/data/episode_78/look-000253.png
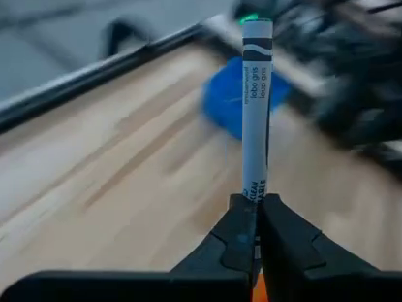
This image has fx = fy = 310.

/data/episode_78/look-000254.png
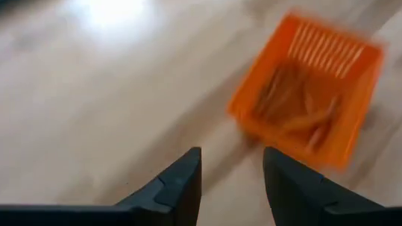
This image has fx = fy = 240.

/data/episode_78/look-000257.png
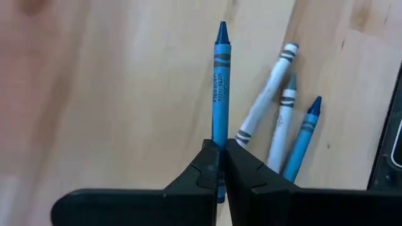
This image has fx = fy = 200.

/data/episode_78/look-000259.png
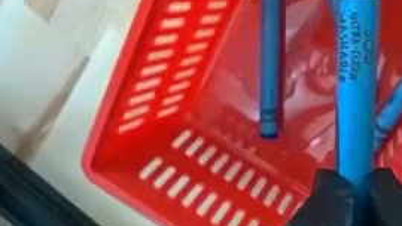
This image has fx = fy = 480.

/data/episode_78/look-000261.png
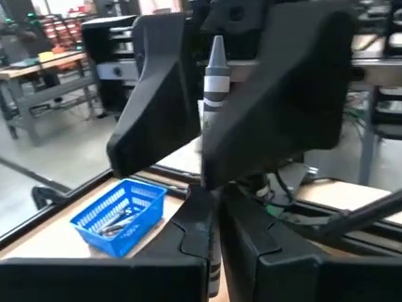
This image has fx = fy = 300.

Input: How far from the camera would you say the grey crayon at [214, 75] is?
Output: Looks like 9.5 cm.
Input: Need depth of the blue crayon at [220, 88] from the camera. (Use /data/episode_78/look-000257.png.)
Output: The depth is 9.9 cm.
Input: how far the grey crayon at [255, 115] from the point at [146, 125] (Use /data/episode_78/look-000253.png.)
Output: About 39.8 cm.
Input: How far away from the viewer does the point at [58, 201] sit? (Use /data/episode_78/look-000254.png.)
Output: The depth is 25.0 cm.
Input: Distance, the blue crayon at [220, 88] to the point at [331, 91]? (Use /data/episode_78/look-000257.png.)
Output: Just about 9.5 cm.
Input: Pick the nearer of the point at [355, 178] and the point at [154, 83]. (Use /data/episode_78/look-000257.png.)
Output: The point at [154, 83] is closer.
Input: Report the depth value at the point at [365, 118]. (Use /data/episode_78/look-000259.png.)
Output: That's 9.7 cm.
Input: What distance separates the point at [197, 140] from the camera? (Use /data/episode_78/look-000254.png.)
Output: That's 27.0 cm.
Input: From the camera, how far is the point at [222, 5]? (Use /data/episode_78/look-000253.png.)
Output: It's 313.0 cm away.
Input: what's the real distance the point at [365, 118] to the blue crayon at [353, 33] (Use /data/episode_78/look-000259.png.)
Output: They're about 1.8 cm apart.
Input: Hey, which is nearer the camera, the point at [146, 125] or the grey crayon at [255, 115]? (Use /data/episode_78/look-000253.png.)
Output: The grey crayon at [255, 115] is closer.
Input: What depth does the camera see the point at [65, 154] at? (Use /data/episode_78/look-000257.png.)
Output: It's about 12.1 cm away.
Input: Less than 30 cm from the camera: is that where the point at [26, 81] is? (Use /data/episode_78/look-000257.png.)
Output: yep
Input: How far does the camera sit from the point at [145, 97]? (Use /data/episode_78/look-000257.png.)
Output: The depth is 12.7 cm.
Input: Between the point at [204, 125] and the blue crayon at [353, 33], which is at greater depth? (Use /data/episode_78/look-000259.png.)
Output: I'd go with the point at [204, 125].
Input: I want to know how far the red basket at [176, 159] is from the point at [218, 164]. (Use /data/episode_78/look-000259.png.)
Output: My estimate is 1.9 cm.
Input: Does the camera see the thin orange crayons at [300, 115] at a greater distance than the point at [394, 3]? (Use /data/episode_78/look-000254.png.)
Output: nope
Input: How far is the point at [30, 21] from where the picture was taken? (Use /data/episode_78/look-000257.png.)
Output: It's roughly 11.7 cm from the lens.
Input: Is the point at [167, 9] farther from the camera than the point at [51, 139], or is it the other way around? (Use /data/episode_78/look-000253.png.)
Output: The farther one is the point at [167, 9].
